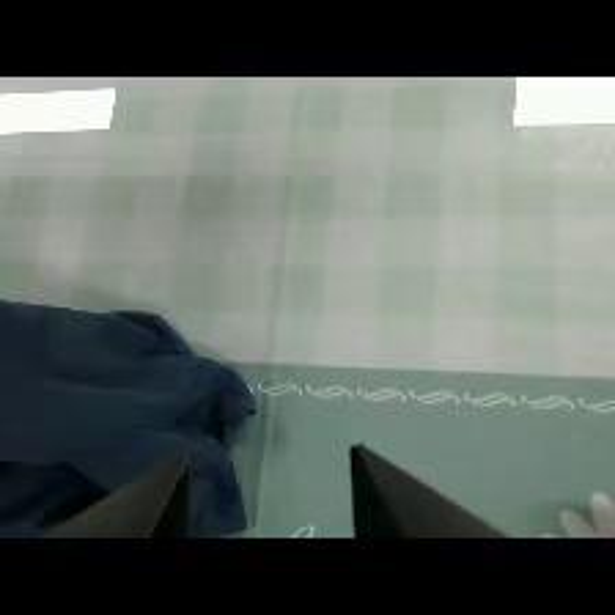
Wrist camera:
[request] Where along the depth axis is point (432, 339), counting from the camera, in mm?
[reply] 435 mm
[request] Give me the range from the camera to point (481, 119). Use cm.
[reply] 47.9 cm
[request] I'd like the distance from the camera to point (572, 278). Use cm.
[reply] 42.8 cm
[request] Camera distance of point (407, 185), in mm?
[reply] 475 mm
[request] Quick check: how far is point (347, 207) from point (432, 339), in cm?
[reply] 12.3 cm
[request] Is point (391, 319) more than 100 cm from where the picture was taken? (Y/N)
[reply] N
